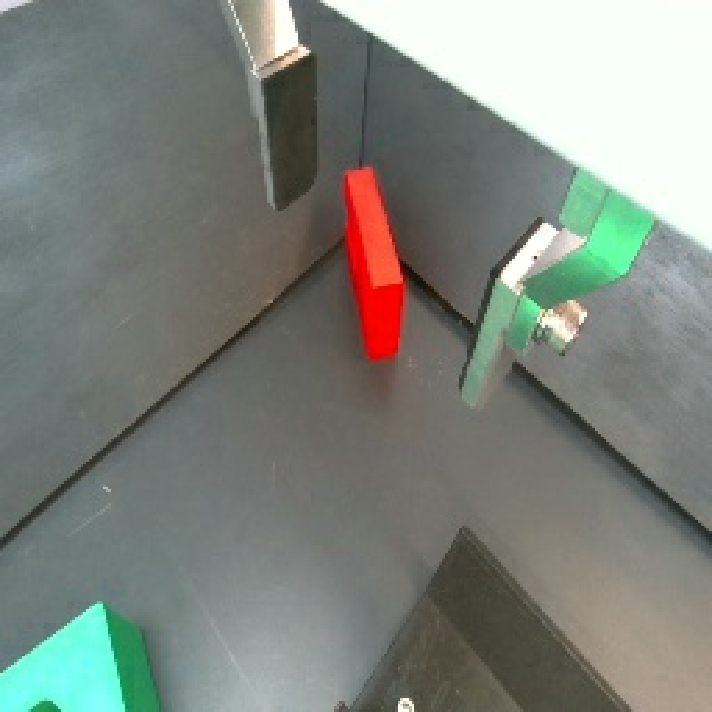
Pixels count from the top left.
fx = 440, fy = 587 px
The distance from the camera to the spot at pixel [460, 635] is 0.251 meters.
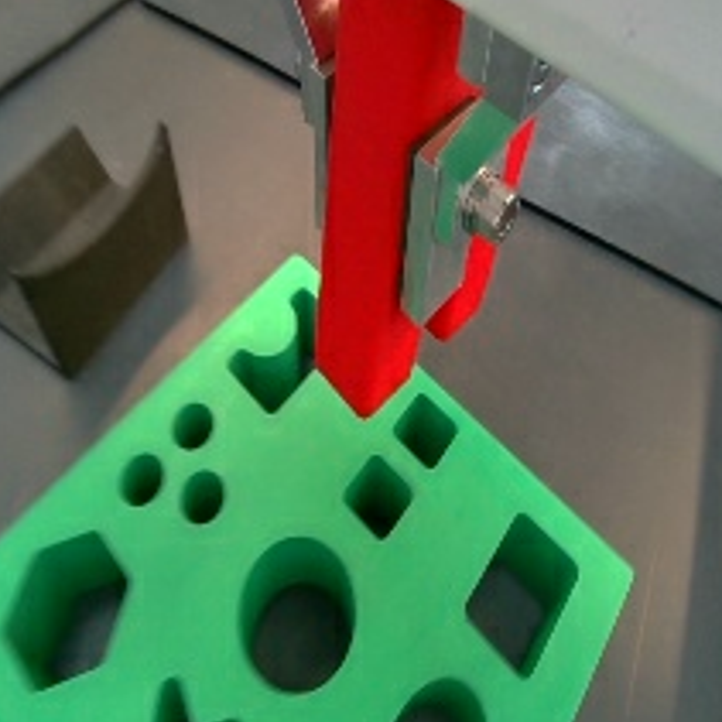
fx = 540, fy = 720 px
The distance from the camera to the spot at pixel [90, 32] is 0.522 meters.
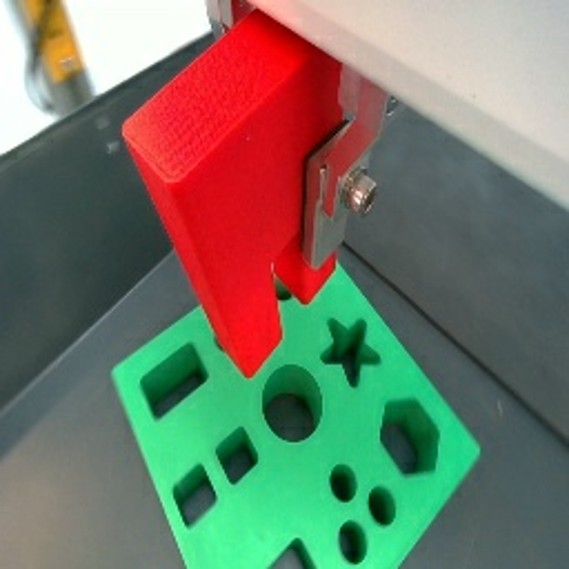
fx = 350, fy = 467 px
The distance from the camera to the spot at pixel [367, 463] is 0.280 meters.
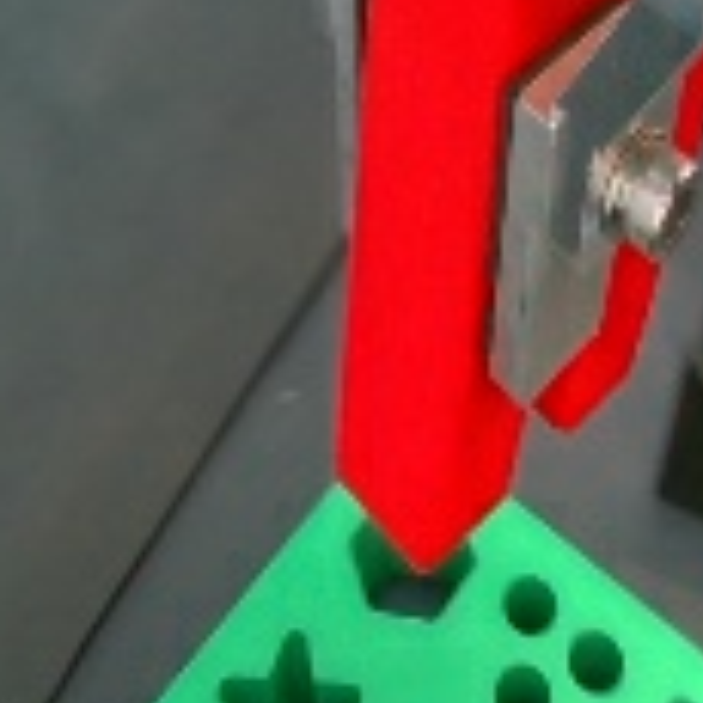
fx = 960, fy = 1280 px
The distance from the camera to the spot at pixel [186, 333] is 0.494 meters.
